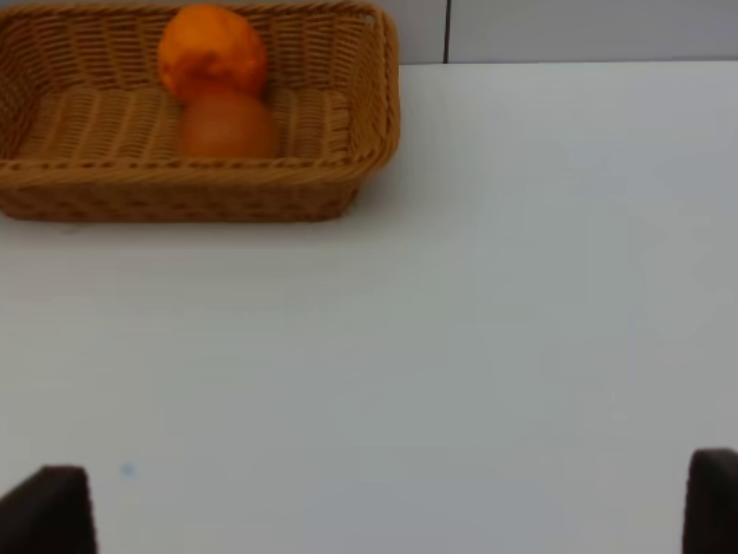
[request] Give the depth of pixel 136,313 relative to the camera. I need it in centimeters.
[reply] 50.0 centimeters
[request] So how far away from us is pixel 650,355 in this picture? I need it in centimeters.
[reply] 47.4 centimeters
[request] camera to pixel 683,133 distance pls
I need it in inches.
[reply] 24.2 inches
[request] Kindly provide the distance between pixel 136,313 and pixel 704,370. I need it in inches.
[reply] 12.9 inches
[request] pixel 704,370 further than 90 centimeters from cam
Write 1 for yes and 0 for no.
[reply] 0
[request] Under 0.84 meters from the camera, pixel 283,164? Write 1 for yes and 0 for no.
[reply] 1
